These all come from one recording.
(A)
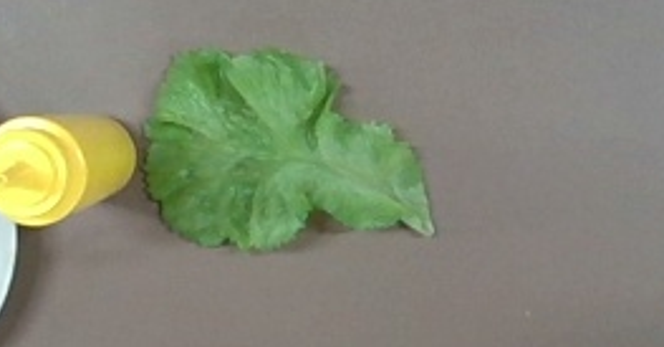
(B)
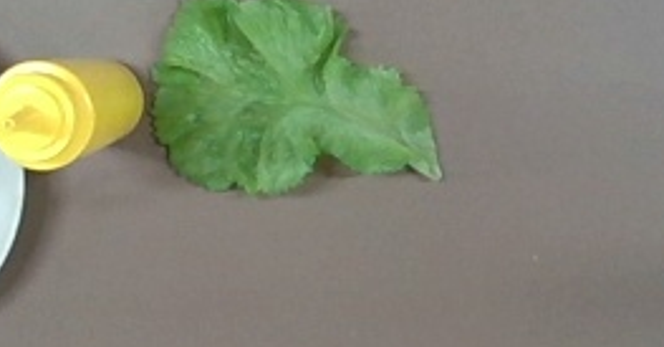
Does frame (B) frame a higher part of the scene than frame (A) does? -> No.
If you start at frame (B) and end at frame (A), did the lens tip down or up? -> Up.
